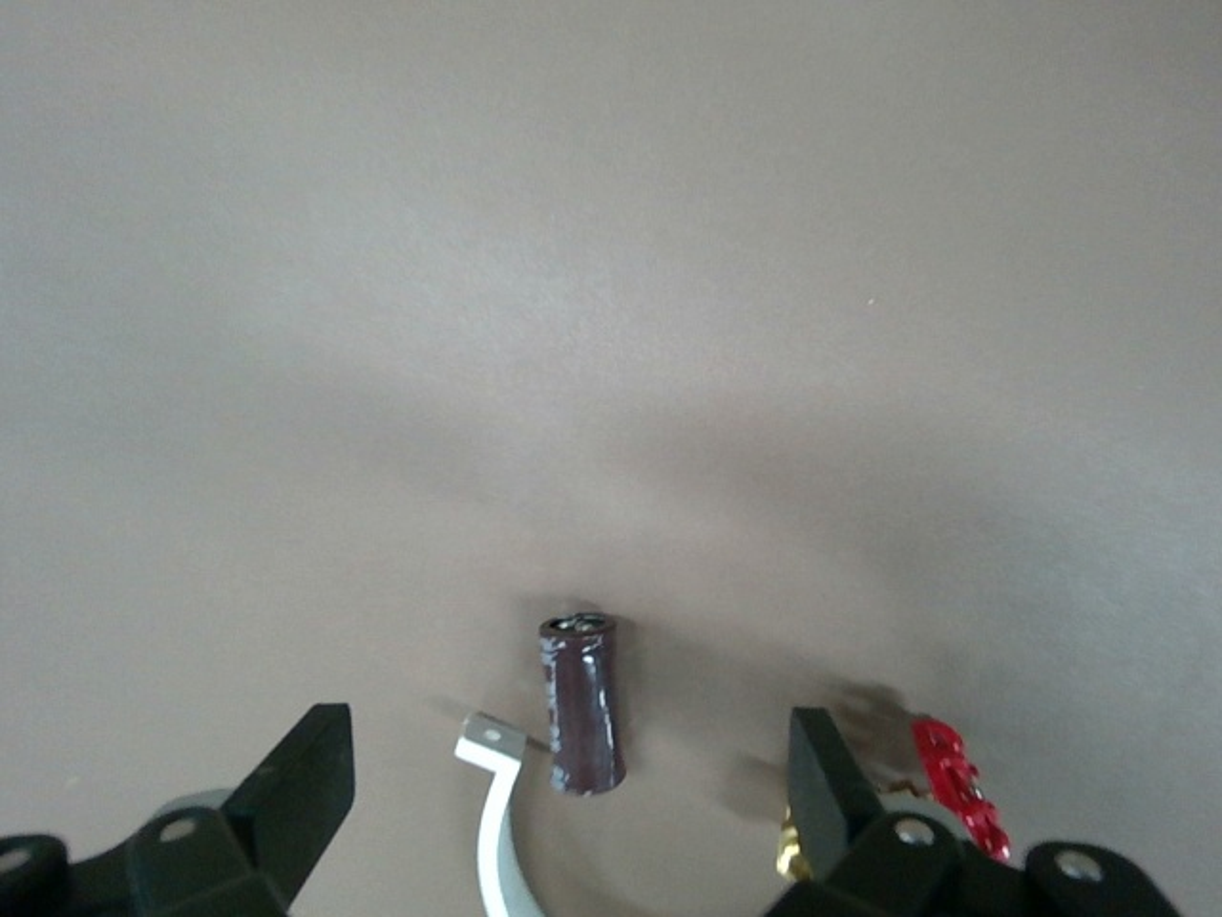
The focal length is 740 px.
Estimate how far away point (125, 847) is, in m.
0.108
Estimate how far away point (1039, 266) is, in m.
0.262
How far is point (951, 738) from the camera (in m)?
0.258
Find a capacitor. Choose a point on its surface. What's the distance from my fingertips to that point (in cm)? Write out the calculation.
Where the fingertips would meet: pixel (570, 746), depth ~ 16.4 cm
Capacitor: pixel (581, 702), depth ~ 27.0 cm
Forward = object depth - fingertip depth = 27.0 - 16.4 = 10.6 cm
Right of the fingertips ~ -0.3 cm
Down from the fingertips ~ 2.4 cm
Total distance = sqrt(forward**2 + right**2 + down**2) = sqrt(10.6**2 + (-0.3)**2 + 2.4**2) = 10.9 cm
